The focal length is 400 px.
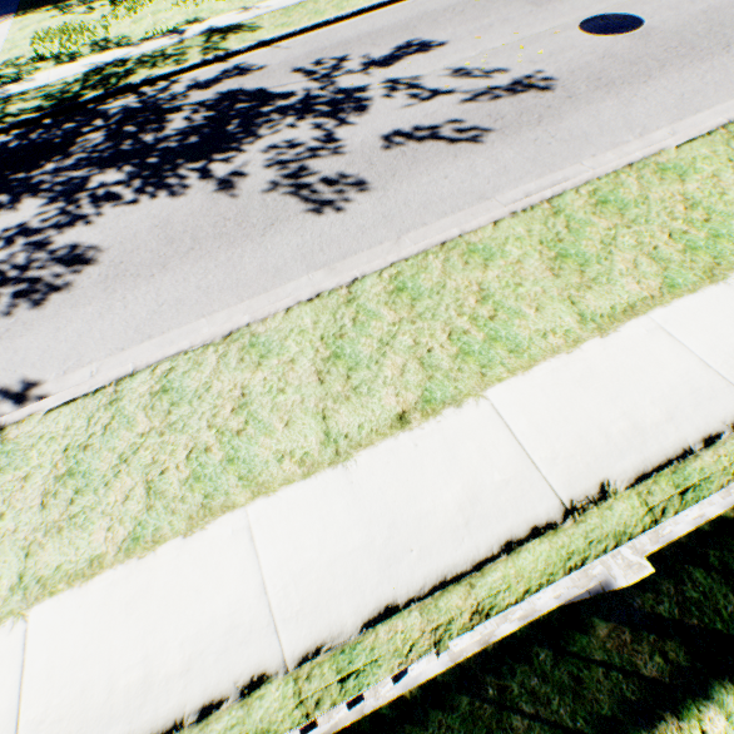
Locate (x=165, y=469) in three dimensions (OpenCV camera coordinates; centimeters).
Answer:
(-179, 91, 361)

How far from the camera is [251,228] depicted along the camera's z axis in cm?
566

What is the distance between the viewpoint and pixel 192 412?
3906mm

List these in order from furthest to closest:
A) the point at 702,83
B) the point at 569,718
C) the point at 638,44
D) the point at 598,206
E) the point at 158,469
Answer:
the point at 638,44 > the point at 702,83 > the point at 598,206 > the point at 158,469 > the point at 569,718

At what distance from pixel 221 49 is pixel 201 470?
36.2ft

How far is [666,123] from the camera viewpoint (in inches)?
219

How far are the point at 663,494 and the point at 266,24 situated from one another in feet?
44.0

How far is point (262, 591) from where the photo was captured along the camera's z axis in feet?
9.62

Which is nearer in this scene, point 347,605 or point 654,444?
point 347,605

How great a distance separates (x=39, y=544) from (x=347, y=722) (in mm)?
3165

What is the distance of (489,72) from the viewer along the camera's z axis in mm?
7258

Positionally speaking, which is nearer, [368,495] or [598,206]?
[368,495]

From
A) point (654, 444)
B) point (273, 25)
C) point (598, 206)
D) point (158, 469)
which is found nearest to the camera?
point (654, 444)

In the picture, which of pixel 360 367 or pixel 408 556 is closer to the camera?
pixel 408 556

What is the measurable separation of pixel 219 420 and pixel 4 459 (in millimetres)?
2171

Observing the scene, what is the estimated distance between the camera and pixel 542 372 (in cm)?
357

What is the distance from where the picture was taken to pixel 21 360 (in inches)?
191

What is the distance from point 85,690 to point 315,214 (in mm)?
5320

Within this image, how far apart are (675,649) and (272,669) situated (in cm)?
255

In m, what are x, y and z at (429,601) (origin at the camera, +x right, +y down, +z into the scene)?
(0.42, 1.59, 2.73)

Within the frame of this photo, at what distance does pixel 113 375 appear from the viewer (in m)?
4.34

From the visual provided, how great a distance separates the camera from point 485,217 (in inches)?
191

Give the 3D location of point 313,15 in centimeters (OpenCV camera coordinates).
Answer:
(-137, -909, 1034)
